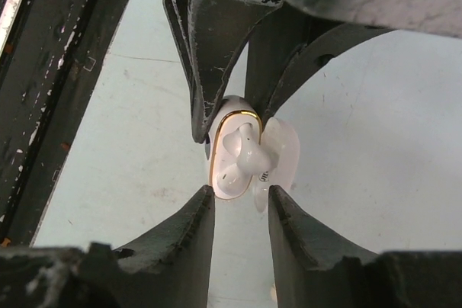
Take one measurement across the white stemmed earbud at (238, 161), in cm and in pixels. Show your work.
Actual size: about 2.2 cm
Endpoints: (223, 139), (250, 178)
Size in the image = sqrt((250 - 223)^2 + (178 - 139)^2) = 47 px
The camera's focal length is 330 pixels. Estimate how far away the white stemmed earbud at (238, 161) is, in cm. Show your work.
Depth = focal length * actual size / size in the image = 330 * 2.2 / 47 = 15.4 cm
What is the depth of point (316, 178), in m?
0.453
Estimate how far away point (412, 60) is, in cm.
47.7
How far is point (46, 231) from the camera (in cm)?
34.2
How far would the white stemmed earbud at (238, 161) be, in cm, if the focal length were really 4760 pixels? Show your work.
Depth = focal length * actual size / size in the image = 4760 * 2.2 / 47 = 222.8 cm
